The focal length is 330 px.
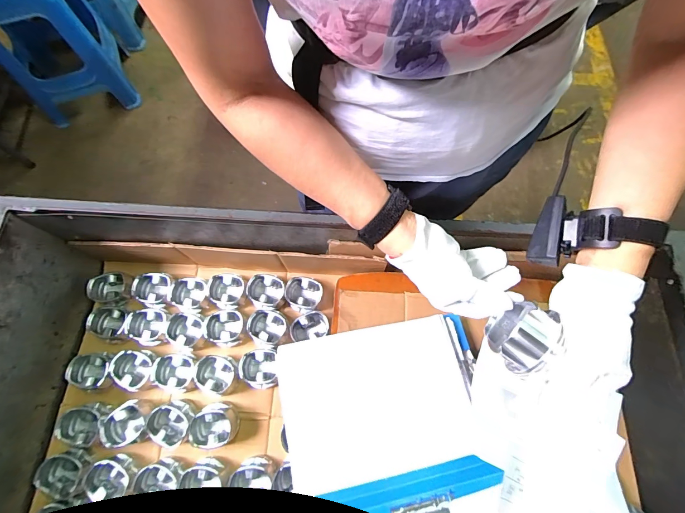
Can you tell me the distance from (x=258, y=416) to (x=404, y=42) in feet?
2.072

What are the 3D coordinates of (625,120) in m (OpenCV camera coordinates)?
(0.239, -0.115, 0.279)

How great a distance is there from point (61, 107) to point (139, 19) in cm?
57.8

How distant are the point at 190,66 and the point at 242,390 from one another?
556 millimetres

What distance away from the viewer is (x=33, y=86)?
1.153 m

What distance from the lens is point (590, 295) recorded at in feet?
1.041

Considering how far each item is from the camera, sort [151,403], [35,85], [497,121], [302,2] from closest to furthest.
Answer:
[302,2], [497,121], [151,403], [35,85]

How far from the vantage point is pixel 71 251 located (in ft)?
2.121

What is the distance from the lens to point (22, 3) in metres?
0.999

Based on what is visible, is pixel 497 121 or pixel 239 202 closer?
pixel 497 121

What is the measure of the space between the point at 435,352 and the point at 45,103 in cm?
156.0

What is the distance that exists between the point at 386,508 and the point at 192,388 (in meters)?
0.399

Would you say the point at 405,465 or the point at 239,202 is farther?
the point at 239,202

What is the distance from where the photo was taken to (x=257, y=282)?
0.697 meters

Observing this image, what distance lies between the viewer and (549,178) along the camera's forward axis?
1.278 m

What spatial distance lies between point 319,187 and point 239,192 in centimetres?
104.7

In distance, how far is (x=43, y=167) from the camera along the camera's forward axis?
1.234 m

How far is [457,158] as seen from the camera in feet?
1.154

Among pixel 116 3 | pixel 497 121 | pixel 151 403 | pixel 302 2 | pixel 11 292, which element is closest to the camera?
pixel 302 2

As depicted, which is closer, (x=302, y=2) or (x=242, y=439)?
(x=302, y=2)

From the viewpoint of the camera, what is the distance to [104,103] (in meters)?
1.319

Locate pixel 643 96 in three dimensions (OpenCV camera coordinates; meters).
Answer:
(0.243, -0.129, 0.267)

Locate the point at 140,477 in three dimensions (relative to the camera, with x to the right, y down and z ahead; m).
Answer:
(-0.347, 0.378, 0.566)
